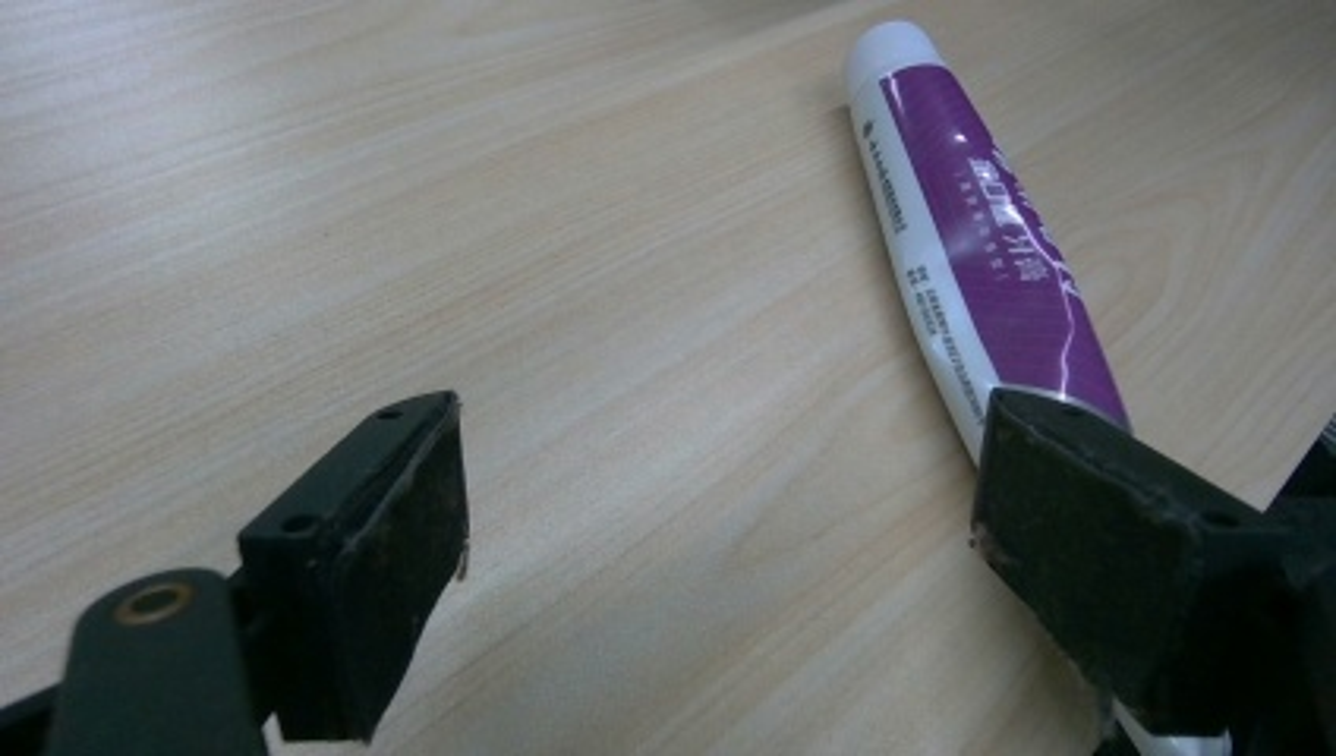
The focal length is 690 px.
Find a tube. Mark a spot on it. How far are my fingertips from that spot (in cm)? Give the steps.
Where the fingertips would meet: pixel (726, 423), depth ≈ 11.4 cm
Tube: pixel (990, 291), depth ≈ 15.5 cm
Forward = object depth - fingertip depth = 15.5 - 11.4 = 4.1 cm
Right of the fingertips ≈ 6.4 cm
Down from the fingertips ≈ -2.7 cm
Distance = √(forward² + right² + down²) = √(4.1² + 6.4² + (-2.7)²) = 8.1 cm
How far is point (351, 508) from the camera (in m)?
0.068
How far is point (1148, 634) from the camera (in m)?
0.066
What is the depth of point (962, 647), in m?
0.130
